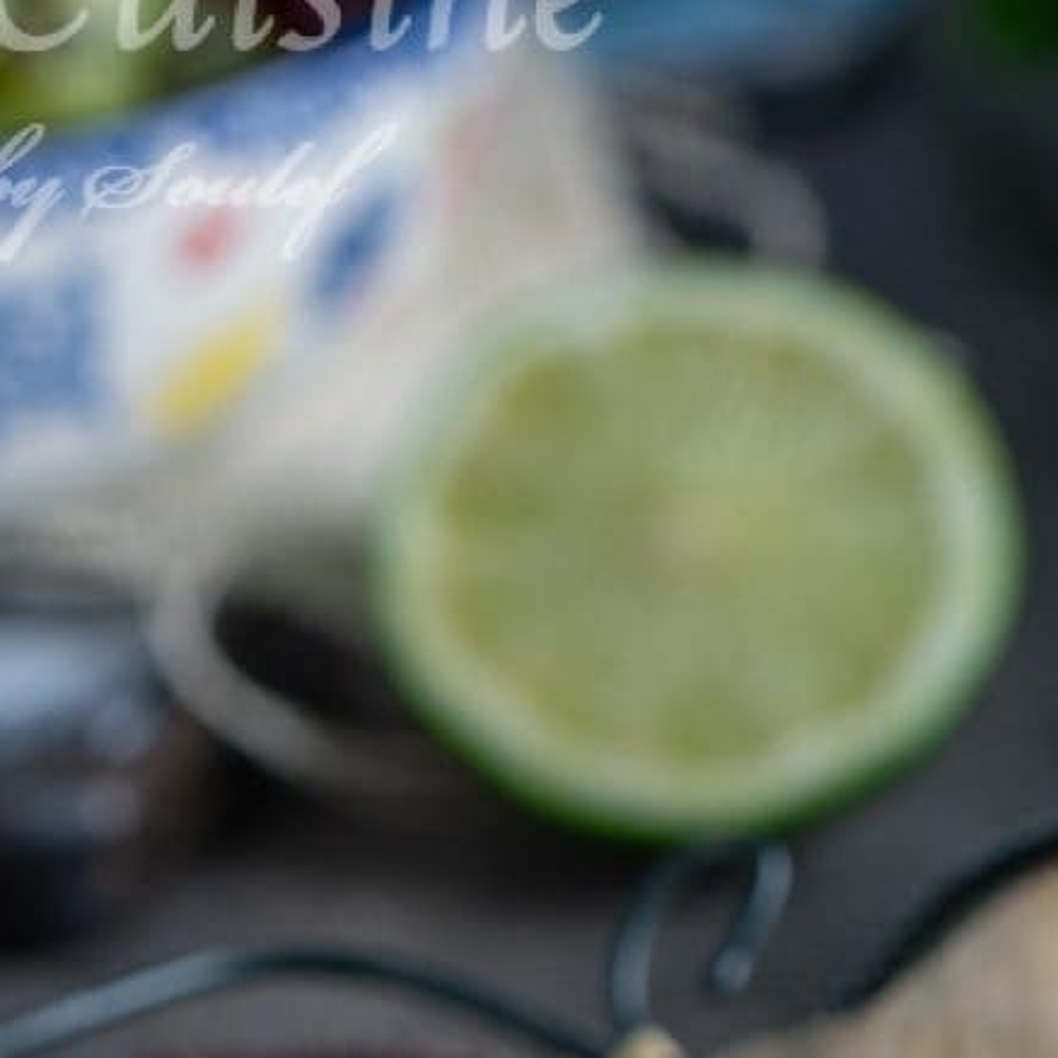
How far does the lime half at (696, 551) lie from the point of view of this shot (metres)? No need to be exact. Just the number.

0.52

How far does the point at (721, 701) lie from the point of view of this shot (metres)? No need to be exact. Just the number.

0.52

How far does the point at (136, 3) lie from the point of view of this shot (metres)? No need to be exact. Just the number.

0.57

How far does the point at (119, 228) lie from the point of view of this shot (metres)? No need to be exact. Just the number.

0.52

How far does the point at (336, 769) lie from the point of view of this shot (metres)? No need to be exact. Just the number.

0.55

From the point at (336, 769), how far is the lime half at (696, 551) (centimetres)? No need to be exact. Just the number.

4

